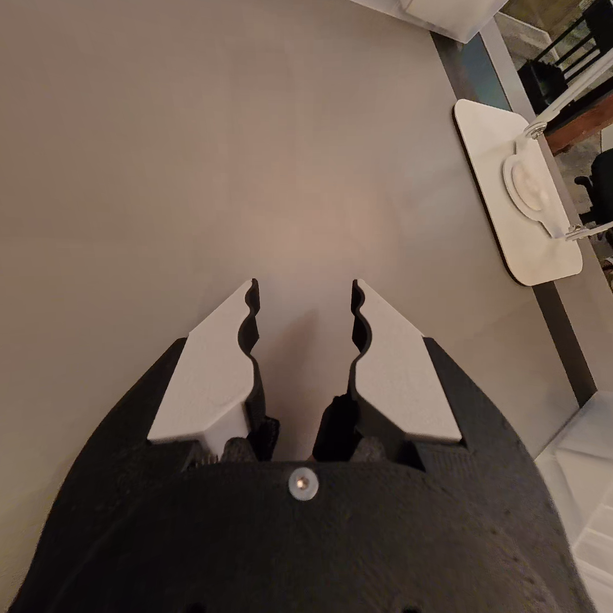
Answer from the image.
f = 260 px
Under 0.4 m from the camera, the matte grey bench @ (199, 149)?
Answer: yep
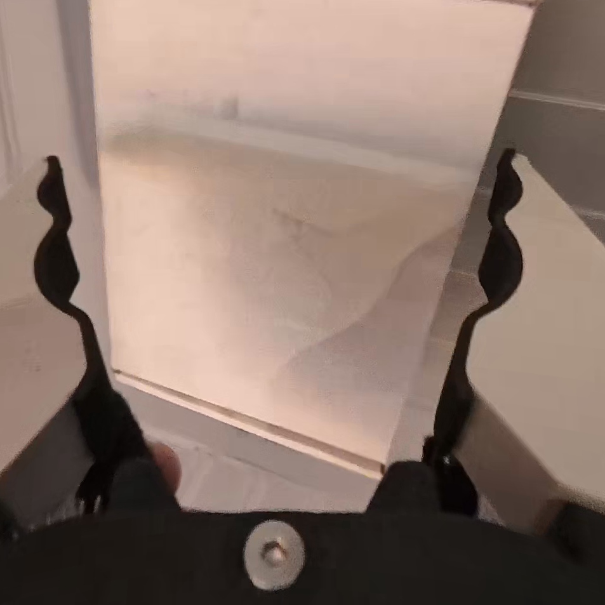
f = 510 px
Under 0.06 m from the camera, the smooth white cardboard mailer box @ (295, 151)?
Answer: nope
